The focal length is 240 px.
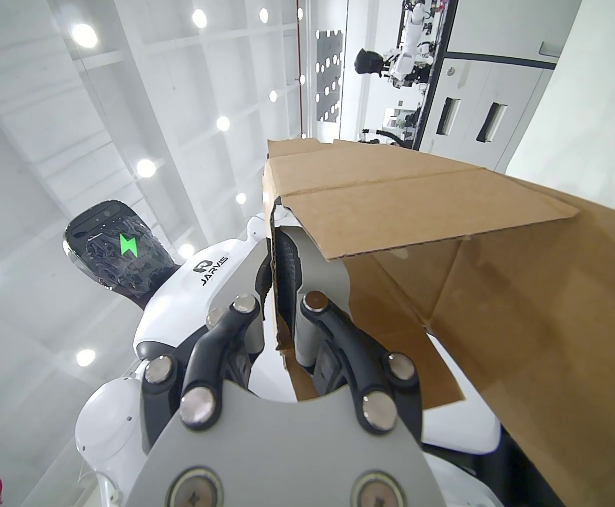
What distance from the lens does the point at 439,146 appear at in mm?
824

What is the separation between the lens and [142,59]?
2668 millimetres

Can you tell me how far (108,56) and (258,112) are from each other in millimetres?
3064

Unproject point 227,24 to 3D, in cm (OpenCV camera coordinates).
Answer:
(-138.2, -398.0, 377.2)

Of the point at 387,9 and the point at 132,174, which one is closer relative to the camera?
the point at 132,174

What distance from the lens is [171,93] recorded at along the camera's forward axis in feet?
10.656

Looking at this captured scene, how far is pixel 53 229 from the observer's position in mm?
2458

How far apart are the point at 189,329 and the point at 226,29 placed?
5384 millimetres

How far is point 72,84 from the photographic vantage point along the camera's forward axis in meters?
2.191

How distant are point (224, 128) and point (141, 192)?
79.88 inches

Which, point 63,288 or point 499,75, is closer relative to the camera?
point 499,75

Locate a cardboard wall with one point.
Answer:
[272, 268]

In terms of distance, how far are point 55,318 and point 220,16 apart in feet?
16.930

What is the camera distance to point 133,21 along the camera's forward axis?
8.007ft

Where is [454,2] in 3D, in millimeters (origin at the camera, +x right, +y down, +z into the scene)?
(382, -646, 554)

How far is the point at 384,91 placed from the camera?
20.289ft

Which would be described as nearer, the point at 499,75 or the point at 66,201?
the point at 499,75

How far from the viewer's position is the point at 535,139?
0.468 meters
